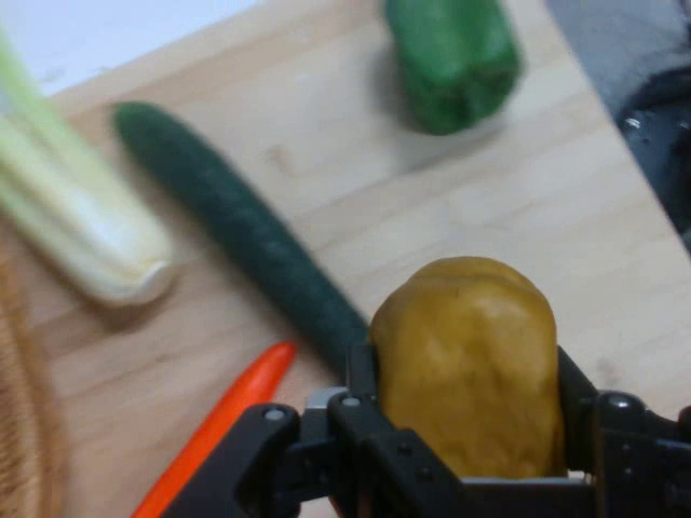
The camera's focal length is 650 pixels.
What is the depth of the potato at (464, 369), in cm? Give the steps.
Real span: about 4.1 cm
Edge pixels: (379, 375), (557, 363)
Span in the image = sqrt((557 - 379)^2 + (375 - 363)^2) = 178 px
Depth = focal length * real span / span in the image = 650 * 4.1 / 178 = 15.0 cm
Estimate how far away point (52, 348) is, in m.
0.388
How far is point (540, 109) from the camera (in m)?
0.388
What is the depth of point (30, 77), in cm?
42.1
